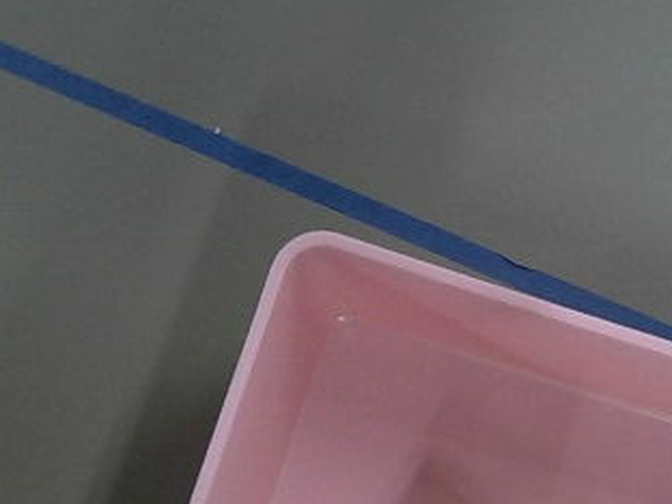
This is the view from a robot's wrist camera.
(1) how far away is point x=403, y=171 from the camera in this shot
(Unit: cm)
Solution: It's 42.0 cm away.
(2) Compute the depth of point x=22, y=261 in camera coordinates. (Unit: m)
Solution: The camera is 0.430 m from point x=22, y=261.
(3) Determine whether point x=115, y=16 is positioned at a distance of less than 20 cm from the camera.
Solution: no
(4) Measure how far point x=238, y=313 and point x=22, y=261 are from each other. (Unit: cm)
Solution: 8.4 cm
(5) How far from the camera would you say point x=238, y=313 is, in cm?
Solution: Looks like 41.6 cm.
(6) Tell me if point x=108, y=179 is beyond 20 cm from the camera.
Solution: yes
